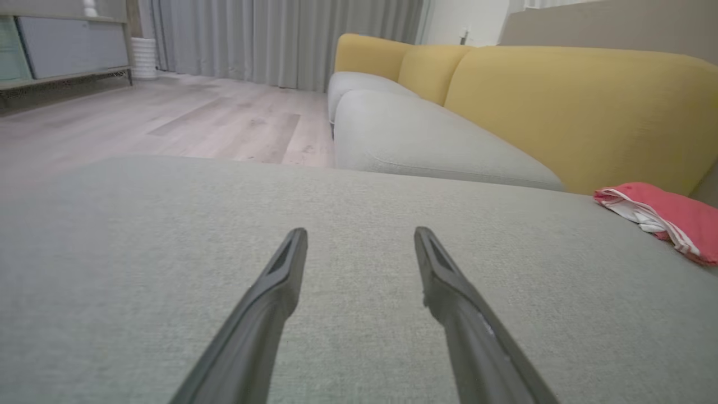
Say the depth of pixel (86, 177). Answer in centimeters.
30.5 cm
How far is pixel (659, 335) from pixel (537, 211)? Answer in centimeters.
19.1 cm
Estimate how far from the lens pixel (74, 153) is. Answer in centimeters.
110.1 cm
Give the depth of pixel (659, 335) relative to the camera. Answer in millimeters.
213 mm
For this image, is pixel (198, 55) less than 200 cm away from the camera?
No
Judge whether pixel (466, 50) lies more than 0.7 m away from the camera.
Yes
